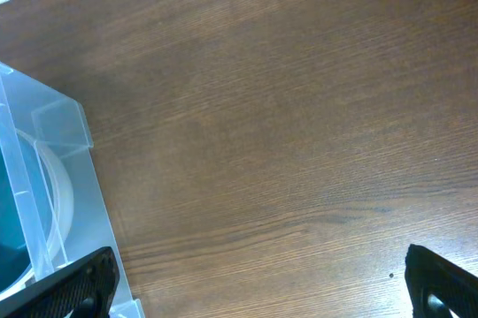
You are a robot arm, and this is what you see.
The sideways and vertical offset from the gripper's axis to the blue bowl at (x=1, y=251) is 0.320 m left and 0.184 m down.
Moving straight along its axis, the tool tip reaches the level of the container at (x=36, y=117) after 0.221 m.
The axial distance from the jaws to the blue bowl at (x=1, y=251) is 0.203 m.
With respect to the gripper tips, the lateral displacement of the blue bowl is 0.320 m left.
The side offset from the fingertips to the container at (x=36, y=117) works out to 0.235 m left.
